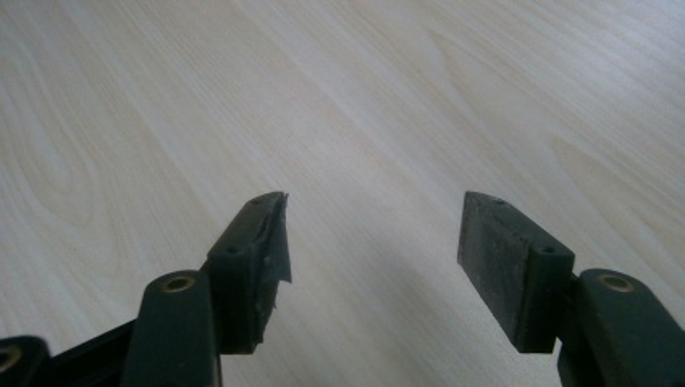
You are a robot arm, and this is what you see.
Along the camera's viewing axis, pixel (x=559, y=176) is 16.0 cm out.
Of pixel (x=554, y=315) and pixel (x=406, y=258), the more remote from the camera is pixel (x=406, y=258).
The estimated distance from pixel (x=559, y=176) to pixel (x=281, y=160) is 12.9 cm.
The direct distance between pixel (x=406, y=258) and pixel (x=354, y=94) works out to 8.7 cm.
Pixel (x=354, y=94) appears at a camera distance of 18.0 cm.
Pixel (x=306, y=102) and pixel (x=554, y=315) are 14.4 cm apart.
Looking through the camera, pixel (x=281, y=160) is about 16.9 cm away.
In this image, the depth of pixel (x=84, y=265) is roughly 15.4 cm.
